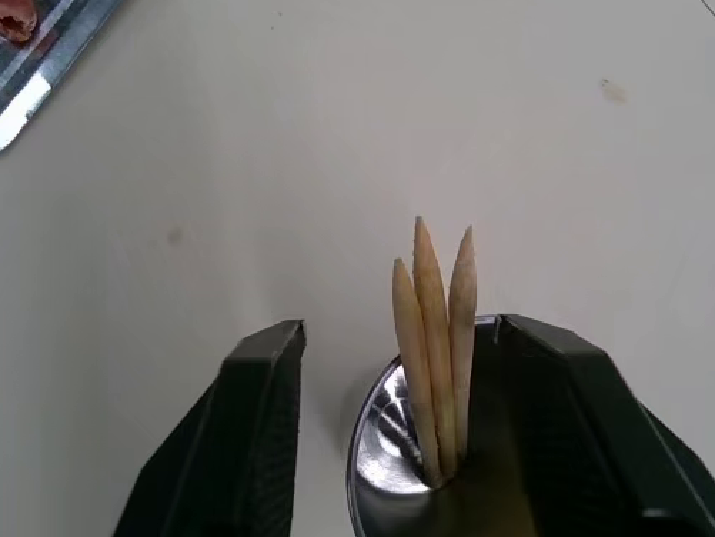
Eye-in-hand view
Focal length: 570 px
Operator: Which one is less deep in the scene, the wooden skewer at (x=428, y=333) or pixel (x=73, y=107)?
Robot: the wooden skewer at (x=428, y=333)
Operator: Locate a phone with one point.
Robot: I don't see any phone in this image.
